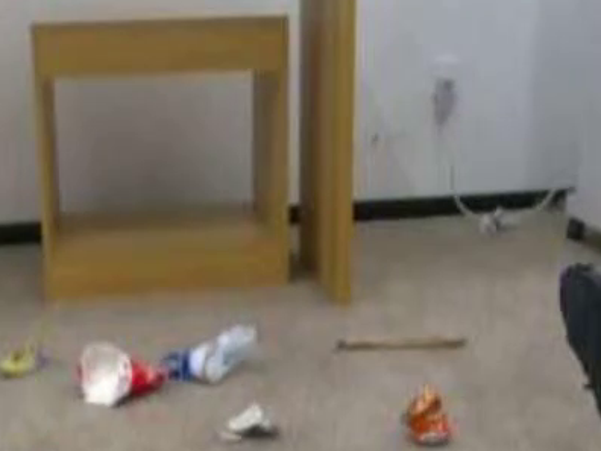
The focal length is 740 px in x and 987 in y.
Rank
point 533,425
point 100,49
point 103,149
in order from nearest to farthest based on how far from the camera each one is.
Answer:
point 533,425, point 100,49, point 103,149

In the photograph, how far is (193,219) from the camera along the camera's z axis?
193.9 cm

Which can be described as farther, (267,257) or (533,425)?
(267,257)

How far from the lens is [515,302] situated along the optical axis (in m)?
1.71

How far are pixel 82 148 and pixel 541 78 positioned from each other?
1446 millimetres

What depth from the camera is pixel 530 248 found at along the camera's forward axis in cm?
210.2

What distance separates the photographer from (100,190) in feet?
6.91

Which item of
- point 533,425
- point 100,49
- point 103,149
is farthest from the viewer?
point 103,149

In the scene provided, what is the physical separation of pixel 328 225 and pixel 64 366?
67.5 cm

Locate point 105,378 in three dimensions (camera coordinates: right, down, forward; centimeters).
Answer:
(-34.2, 20.1, 121.8)

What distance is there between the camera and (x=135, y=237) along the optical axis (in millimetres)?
1781

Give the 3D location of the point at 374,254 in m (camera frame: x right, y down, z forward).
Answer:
(0.193, 0.063, 2.020)

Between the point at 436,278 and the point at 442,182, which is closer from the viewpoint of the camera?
the point at 436,278

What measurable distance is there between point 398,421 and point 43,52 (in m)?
0.98

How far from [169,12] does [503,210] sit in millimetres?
1132

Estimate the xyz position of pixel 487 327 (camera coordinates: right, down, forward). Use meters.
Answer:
(0.388, 0.164, 1.576)

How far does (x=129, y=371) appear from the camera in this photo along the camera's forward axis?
3.983 ft

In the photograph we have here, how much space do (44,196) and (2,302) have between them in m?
0.22

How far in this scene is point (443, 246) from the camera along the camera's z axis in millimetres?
2118

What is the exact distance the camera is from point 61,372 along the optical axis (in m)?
1.32

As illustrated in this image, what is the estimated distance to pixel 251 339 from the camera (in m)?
1.33

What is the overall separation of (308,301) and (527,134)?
1.08 metres
